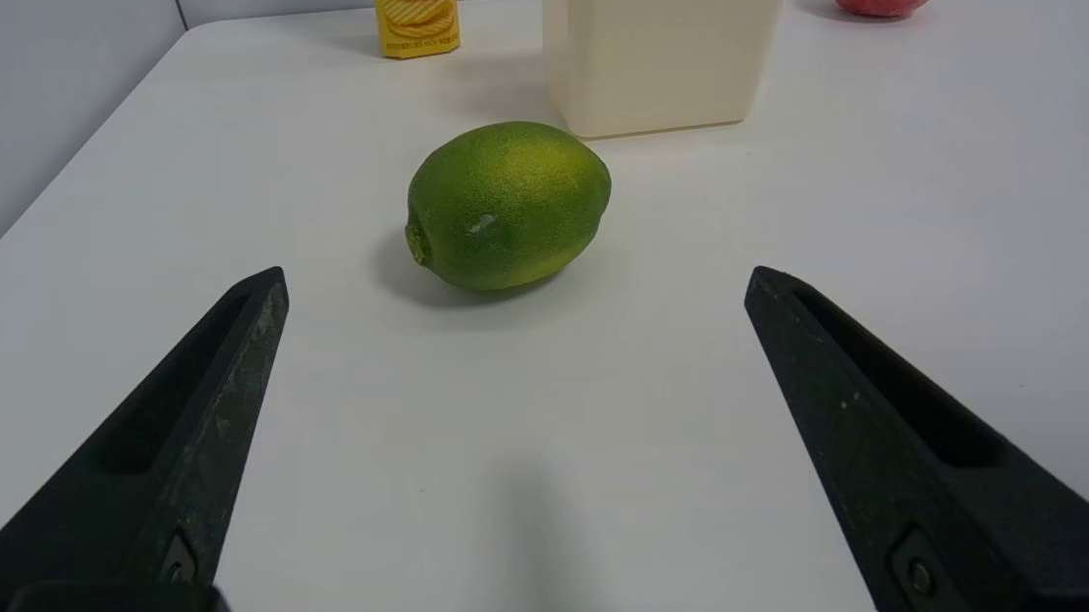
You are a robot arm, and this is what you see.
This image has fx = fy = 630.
Query: Before I do anything, I need to know how wide the green fruit seen at column 509, row 190 is. [centimeters] Return JSON.
Result: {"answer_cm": 8.2}
